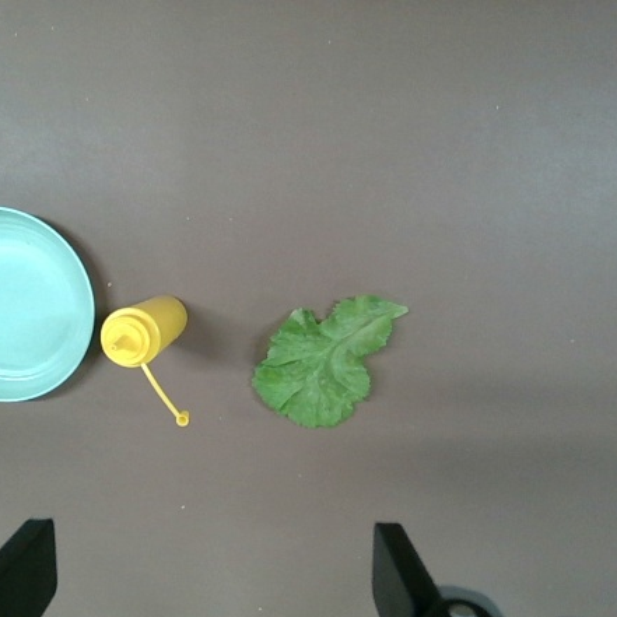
> Should the gripper go up or down in the onboard camera view so it's aimed squarely at the yellow squeeze bottle? Answer in a sentence.
To be aimed dead at the yellow squeeze bottle, I should move in my camera view up.
> Find: distance between gripper tips and the green lettuce leaf. Reply in plain English.
Distance from the fingertips to the green lettuce leaf: 16 in.
> how much left or right till im lined up with the yellow squeeze bottle
Answer in a sentence.
Taken left-right from the claw, the yellow squeeze bottle is located 3 in to the left.
> What's the remaining forward stroke to the yellow squeeze bottle? Answer in a sentence.
The remaining forward travel before the fingers are even with the yellow squeeze bottle is 10 in.
